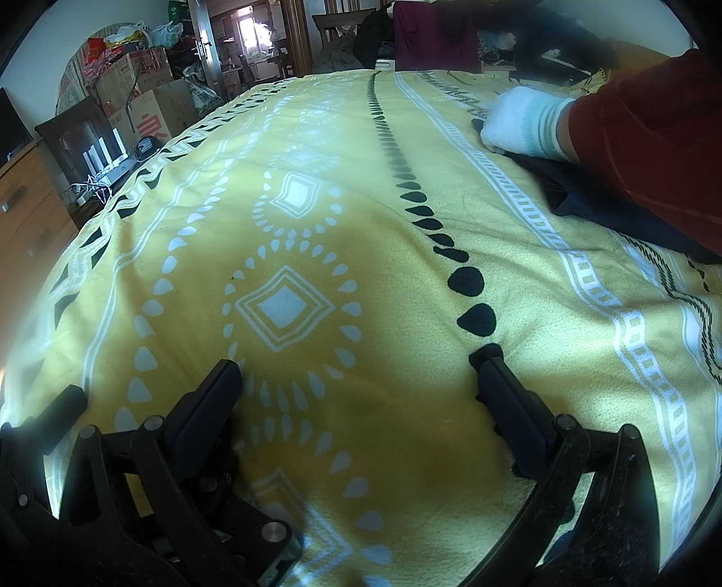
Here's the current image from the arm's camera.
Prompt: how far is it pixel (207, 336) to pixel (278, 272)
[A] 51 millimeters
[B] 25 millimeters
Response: A

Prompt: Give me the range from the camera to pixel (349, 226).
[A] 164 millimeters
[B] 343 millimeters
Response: A

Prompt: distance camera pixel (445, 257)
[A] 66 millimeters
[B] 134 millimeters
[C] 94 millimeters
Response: B

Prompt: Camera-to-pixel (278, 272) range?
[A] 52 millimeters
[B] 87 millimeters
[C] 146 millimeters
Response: C

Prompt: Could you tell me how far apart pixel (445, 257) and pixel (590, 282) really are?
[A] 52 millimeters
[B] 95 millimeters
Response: B

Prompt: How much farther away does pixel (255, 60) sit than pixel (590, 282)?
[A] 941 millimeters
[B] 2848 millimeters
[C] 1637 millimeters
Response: B

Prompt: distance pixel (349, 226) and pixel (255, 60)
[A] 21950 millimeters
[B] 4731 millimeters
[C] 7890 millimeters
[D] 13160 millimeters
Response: B

